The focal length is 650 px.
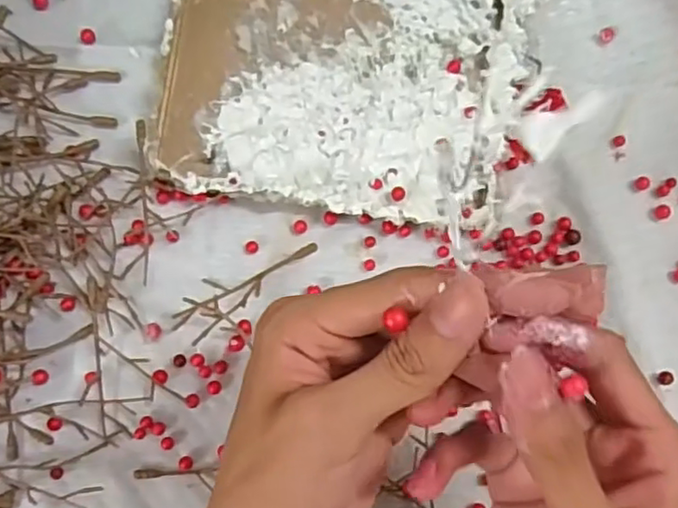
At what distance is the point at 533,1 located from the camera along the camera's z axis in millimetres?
376

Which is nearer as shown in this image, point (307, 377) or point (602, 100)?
point (307, 377)

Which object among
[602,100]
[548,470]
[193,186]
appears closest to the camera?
[548,470]

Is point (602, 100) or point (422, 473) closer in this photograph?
point (422, 473)

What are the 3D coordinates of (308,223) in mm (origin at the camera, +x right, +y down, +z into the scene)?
(-17, -15, 355)

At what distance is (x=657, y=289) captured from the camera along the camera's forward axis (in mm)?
364

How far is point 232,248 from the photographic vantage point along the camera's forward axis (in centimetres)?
34.9

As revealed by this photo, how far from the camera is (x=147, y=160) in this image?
338 mm

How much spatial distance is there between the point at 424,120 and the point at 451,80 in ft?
0.087

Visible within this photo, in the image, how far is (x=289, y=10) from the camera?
378 mm

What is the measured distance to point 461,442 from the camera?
21.6cm

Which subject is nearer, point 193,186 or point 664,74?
point 193,186

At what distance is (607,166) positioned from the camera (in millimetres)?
376

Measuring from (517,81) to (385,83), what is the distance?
7.3cm

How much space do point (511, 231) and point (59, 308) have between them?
24.6 cm

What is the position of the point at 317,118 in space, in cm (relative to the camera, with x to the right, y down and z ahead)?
(-1.2, -7.2, 36.2)

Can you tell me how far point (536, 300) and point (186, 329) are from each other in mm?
202

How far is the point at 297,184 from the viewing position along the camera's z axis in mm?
351

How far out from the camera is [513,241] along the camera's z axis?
0.361 metres

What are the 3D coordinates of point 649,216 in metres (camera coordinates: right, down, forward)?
(0.176, -0.020, 0.372)

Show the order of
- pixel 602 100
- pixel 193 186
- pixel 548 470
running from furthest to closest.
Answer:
pixel 602 100, pixel 193 186, pixel 548 470

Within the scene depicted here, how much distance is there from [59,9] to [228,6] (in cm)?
9.3
